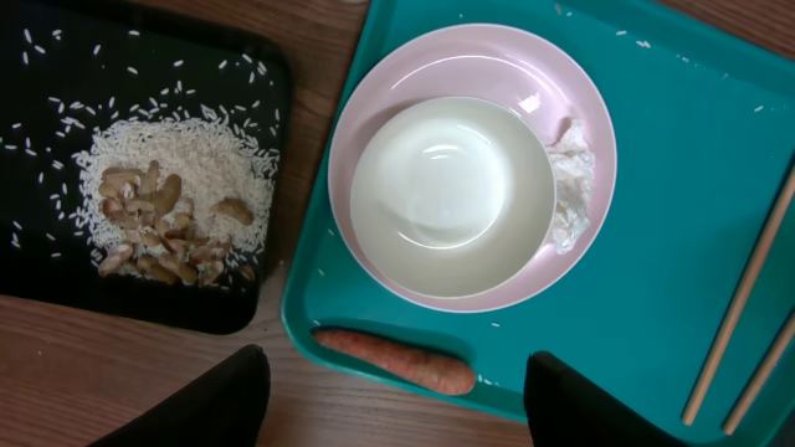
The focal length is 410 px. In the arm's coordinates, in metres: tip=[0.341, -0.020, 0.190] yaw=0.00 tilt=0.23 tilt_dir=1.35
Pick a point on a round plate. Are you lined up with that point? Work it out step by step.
Round plate: pixel (490, 62)
Going straight down, the gripper lands at: (384, 210)
Gap right in the image: about 0.067 m
Gap up in the image: about 0.095 m
Image right, in the arm's axes = (cos(yaw), sin(yaw)) = (cos(0.00), sin(0.00)) = (1.000, 0.000)
Image up, in the arm's axes = (-sin(yaw), cos(yaw)) = (0.000, 1.000)
Move = gap right * image right + gap up * image up = 0.067 * (1.000, 0.000) + 0.095 * (0.000, 1.000) = (0.067, 0.095) m
Target = tip + move = (0.341, -0.020) + (0.067, 0.095) = (0.408, 0.075) m
Length of the move = sqrt(0.067^2 + 0.095^2) = 0.116 m
Lined up (within 0.02 m)? 0.116 >= 0.02, so no
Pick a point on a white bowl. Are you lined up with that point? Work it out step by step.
White bowl: pixel (454, 186)
Going straight down, the gripper lands at: (384, 210)
Gap right in the image: about 0.048 m
Gap up in the image: about 0.015 m
Image right, in the arm's axes = (cos(yaw), sin(yaw)) = (cos(0.00), sin(0.00)) = (1.000, 0.000)
Image up, in the arm's axes = (-sin(yaw), cos(yaw)) = (0.000, 1.000)
Move = gap right * image right + gap up * image up = 0.048 * (1.000, 0.000) + 0.015 * (0.000, 1.000) = (0.048, 0.015) m
Target = tip + move = (0.341, -0.020) + (0.048, 0.015) = (0.389, -0.005) m
Length of the move = sqrt(0.048^2 + 0.015^2) = 0.050 m
Lined up (within 0.02 m)? 0.050 >= 0.02, so no
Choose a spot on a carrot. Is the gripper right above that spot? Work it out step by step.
Carrot: pixel (431, 370)
Going straight down, the gripper lands at: (384, 210)
Gap right in the image: about 0.035 m
Gap up in the image: about -0.117 m
Image right, in the arm's axes = (cos(yaw), sin(yaw)) = (cos(0.00), sin(0.00)) = (1.000, 0.000)
Image up, in the arm's axes = (-sin(yaw), cos(yaw)) = (0.000, 1.000)
Move = gap right * image right + gap up * image up = 0.035 * (1.000, 0.000) + (-0.117) * (0.000, 1.000) = (0.035, -0.117) m
Target = tip + move = (0.341, -0.020) + (0.035, -0.117) = (0.376, -0.137) m
Length of the move = sqrt(0.035^2 + (-0.117)^2) = 0.122 m
Lined up (within 0.02 m)? 0.122 >= 0.02, so no
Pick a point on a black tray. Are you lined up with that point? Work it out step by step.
Black tray: pixel (67, 75)
Going straight down, the gripper lands at: (384, 210)
Gap right in the image: about -0.202 m
Gap up in the image: about 0.086 m
Image right, in the arm's axes = (cos(yaw), sin(yaw)) = (cos(0.00), sin(0.00)) = (1.000, 0.000)
Image up, in the arm's axes = (-sin(yaw), cos(yaw)) = (0.000, 1.000)
Move = gap right * image right + gap up * image up = -0.202 * (1.000, 0.000) + 0.086 * (0.000, 1.000) = (-0.202, 0.086) m
Target = tip + move = (0.341, -0.020) + (-0.202, 0.086) = (0.139, 0.066) m
Length of the move = sqrt((-0.202)^2 + 0.086^2) = 0.220 m
Lined up (within 0.02 m)? 0.220 >= 0.02, so no
